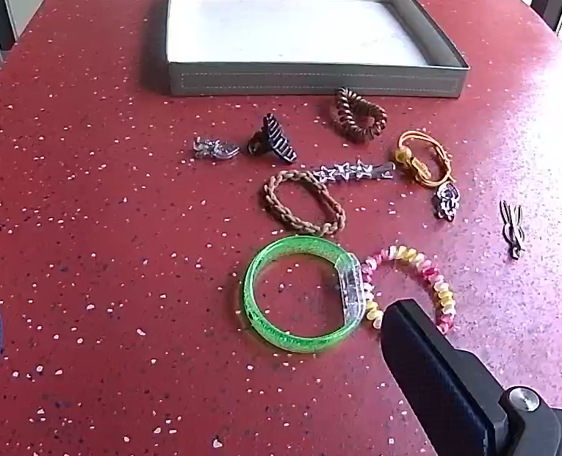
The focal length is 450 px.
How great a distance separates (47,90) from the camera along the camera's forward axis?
1.210 ft

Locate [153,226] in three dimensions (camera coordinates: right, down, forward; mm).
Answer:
(-84, 0, 293)

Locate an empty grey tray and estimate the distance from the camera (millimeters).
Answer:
(300, 87), 384 millimeters

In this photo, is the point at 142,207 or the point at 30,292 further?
the point at 142,207

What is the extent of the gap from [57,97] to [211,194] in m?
0.19

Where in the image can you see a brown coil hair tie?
(360, 112)

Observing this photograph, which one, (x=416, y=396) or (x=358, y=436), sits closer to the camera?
(x=416, y=396)

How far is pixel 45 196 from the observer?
298 mm

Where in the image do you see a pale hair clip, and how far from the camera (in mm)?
[511,225], 327 mm

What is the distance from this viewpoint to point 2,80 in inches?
14.78

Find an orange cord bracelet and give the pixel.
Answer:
(422, 156)

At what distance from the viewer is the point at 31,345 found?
0.23 m

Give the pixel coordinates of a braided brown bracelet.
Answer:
[300, 200]

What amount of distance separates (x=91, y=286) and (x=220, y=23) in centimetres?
32.7

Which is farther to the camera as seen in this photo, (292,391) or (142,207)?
(142,207)

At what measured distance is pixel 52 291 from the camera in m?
0.26

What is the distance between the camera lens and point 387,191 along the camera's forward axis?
1.101ft

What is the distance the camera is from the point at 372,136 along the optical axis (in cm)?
35.8

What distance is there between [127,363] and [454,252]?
0.743 ft

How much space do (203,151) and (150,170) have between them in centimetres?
4.2

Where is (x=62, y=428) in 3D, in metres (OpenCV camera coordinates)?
(-0.110, 0.113, 0.207)

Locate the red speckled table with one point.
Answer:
[109,225]

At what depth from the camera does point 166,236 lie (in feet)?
0.95
